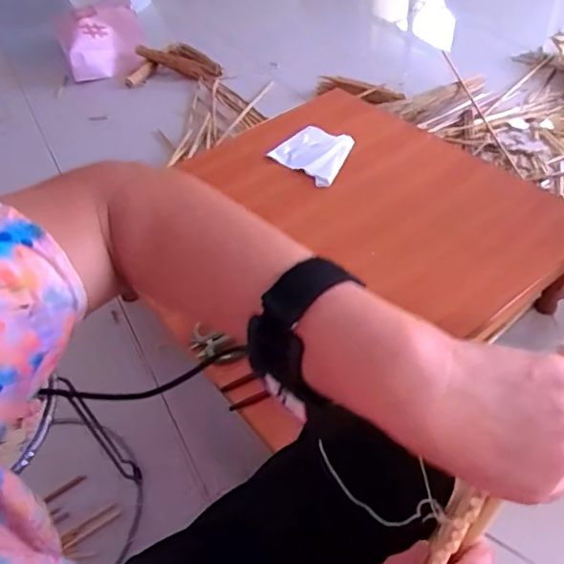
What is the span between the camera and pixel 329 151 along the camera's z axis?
118.3 cm

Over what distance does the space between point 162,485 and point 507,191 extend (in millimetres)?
830

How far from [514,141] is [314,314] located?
152.9 cm

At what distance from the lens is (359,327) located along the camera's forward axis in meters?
0.274

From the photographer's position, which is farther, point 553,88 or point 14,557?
point 553,88

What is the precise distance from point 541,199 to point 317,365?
0.888 meters

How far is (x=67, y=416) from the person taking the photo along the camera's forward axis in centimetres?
102.4

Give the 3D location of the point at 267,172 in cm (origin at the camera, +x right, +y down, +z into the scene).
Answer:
(-3.2, -23.3, 117.9)

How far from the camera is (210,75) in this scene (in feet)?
7.045

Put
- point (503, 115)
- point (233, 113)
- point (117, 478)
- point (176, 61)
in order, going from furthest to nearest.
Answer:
point (176, 61) → point (233, 113) → point (503, 115) → point (117, 478)

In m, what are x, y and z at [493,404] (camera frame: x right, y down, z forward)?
(0.104, 0.060, 0.271)

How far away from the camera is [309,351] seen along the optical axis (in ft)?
0.945

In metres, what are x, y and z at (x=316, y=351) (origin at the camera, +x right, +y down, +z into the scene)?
(0.018, 0.036, 0.286)

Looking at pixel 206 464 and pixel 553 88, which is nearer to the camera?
pixel 206 464

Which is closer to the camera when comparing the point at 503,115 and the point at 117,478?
the point at 117,478

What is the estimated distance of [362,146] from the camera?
121.9cm

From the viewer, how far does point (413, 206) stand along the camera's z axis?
1.053 metres

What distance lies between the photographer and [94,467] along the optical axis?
3.216ft

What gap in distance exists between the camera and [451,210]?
1037 mm

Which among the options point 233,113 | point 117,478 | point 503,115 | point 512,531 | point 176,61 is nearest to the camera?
point 512,531

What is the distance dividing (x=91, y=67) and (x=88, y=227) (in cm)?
218.2

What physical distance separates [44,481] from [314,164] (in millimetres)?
785

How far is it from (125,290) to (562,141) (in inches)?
61.17
